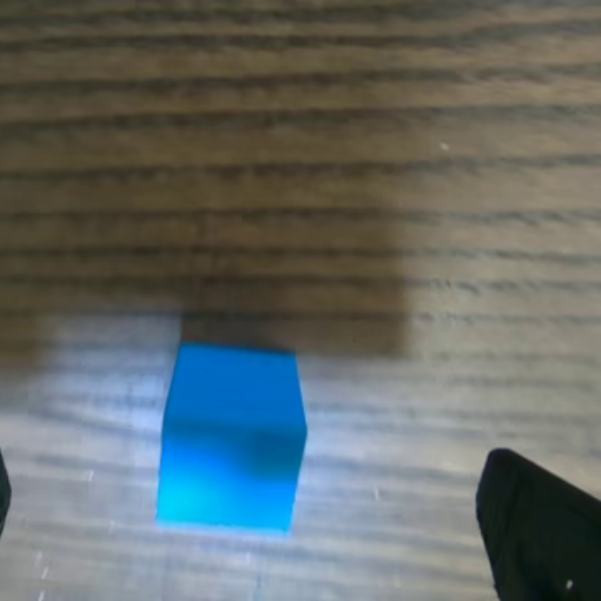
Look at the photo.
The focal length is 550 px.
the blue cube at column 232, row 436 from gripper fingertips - 7 millimeters
